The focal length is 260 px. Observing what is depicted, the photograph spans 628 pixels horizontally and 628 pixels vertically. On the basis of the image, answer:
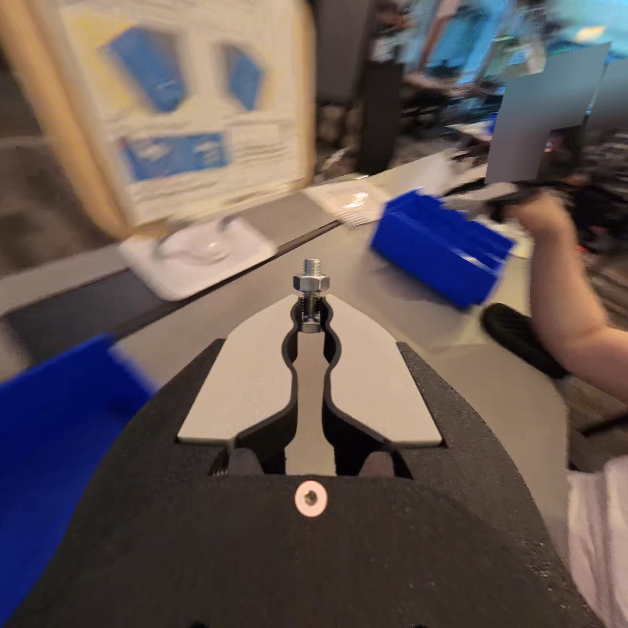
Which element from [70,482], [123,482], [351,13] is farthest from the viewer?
[351,13]

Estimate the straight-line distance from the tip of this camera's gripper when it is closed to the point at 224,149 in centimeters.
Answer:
29.1

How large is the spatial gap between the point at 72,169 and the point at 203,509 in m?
0.308

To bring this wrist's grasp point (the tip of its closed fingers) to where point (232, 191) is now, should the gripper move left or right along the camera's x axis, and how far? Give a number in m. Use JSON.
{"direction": "left", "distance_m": 0.108}

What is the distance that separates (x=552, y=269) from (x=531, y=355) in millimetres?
164

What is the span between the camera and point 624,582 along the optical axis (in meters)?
0.278

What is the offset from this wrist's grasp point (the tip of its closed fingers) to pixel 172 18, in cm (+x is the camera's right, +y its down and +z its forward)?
(-13.1, -26.9, 10.2)

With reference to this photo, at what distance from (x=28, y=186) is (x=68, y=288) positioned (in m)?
1.883

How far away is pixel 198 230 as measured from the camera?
0.508 metres

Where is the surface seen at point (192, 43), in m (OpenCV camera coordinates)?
(-0.122, -0.272, 0.265)

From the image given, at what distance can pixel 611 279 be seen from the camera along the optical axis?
2.740 metres

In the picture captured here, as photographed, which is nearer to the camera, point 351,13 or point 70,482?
point 70,482

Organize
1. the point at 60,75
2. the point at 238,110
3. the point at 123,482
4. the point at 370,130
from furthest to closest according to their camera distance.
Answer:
the point at 370,130 → the point at 238,110 → the point at 60,75 → the point at 123,482

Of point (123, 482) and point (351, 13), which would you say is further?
point (351, 13)

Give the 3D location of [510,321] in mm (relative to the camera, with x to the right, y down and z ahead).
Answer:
(413, 16, 555)

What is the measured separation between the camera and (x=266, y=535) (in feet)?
0.146

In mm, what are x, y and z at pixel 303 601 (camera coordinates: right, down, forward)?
(-2, 42, 38)

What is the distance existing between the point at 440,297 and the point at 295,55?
49.3 cm

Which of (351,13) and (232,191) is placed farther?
(351,13)

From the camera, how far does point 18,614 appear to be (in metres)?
0.039

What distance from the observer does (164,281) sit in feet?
1.357

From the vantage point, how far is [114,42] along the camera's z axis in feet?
0.726

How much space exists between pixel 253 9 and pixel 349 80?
0.733m

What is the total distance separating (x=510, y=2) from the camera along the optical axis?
481.6cm

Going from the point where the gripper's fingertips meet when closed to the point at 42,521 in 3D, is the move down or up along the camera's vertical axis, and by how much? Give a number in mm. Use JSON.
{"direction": "down", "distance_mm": 183}

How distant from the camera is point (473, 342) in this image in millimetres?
513
